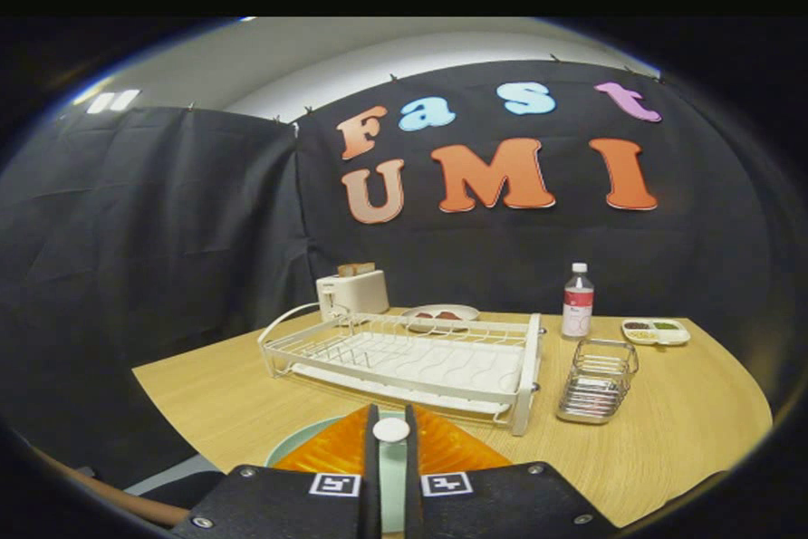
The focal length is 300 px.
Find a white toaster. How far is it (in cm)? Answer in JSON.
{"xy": [352, 292], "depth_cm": 72.3}
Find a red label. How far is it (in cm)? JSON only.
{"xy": [578, 300], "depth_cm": 47.1}
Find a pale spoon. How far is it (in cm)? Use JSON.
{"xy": [390, 430], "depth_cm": 11.8}
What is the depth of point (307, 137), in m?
1.175
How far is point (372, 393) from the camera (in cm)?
39.8
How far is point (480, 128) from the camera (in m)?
0.768
